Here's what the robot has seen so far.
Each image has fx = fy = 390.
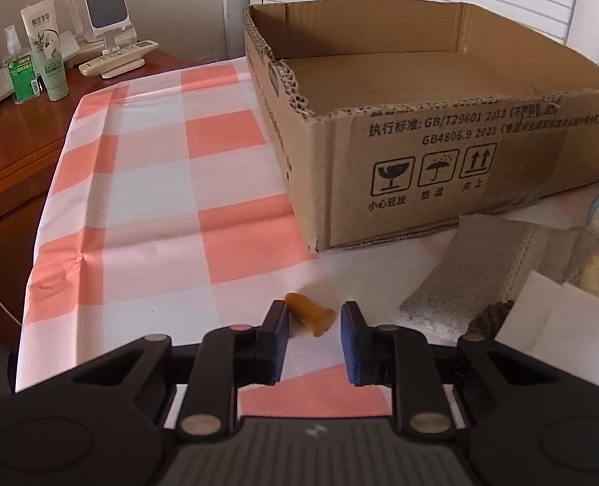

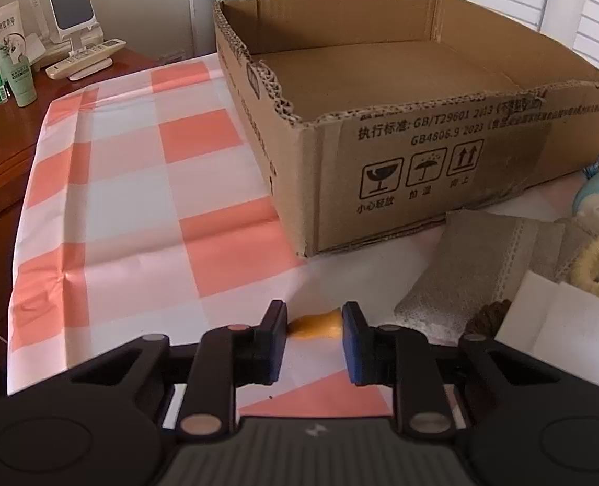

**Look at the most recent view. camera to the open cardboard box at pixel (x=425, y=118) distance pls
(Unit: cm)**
14.8 cm.

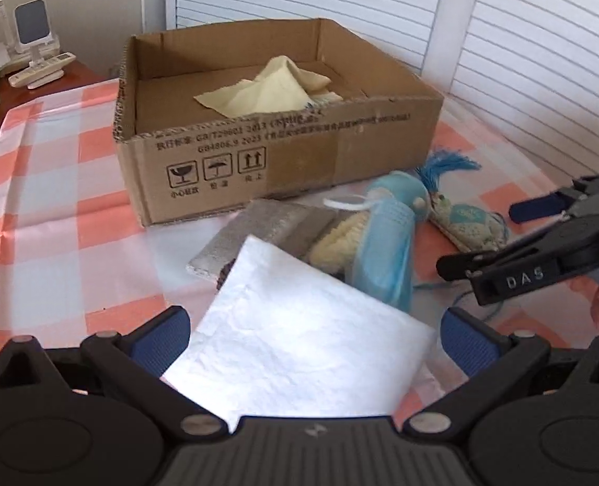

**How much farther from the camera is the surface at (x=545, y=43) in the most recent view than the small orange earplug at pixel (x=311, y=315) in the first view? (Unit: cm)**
21.6 cm.

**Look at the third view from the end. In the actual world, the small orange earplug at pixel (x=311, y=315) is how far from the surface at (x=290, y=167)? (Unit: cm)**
7.6 cm.

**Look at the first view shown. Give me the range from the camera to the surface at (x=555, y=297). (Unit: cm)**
11.5 cm.

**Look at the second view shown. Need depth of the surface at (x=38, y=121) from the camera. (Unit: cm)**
40.7 cm.

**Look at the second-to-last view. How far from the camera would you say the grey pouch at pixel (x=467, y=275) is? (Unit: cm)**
16.3 cm.

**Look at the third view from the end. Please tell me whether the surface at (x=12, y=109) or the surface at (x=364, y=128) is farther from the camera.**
The surface at (x=12, y=109).

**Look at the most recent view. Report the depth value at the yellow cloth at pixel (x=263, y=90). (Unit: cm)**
34.5 cm.

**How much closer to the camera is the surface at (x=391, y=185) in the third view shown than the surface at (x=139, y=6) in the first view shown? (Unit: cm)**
44.3 cm.

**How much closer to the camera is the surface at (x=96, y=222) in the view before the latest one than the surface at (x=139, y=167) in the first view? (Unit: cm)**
4.5 cm.

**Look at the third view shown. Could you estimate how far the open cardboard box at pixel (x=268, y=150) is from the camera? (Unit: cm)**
26.4 cm.

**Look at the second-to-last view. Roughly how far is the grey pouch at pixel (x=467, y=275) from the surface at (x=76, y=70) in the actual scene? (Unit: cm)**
59.4 cm.

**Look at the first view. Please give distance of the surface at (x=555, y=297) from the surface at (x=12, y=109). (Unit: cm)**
69.7 cm.

